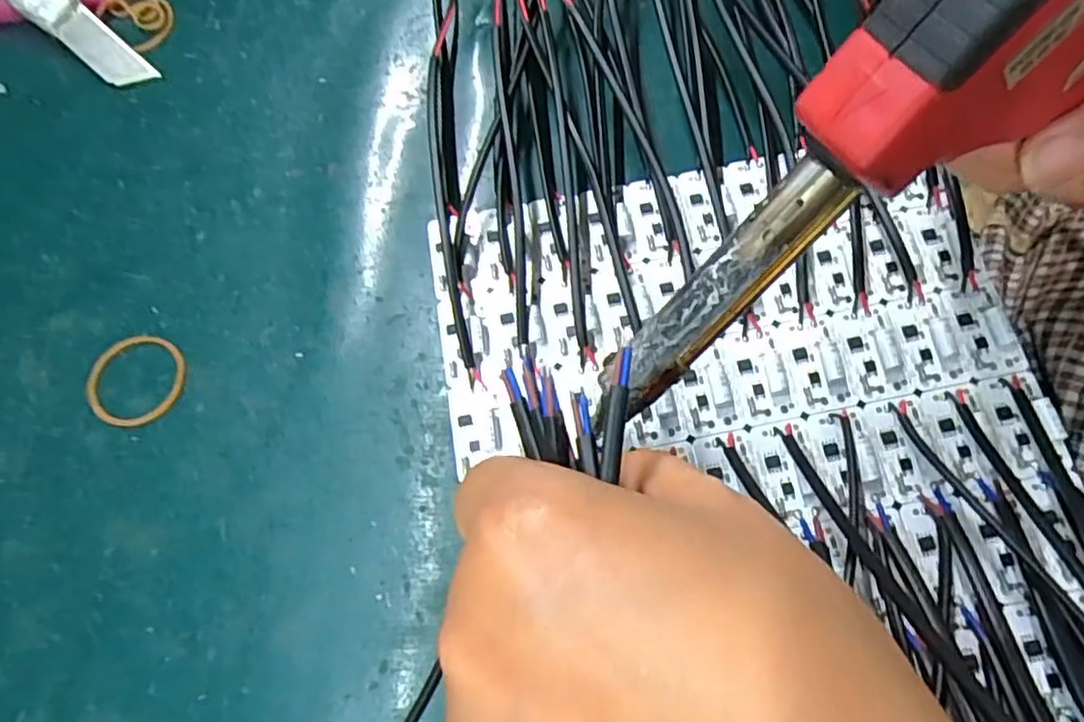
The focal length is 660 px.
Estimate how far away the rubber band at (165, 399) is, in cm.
23.8
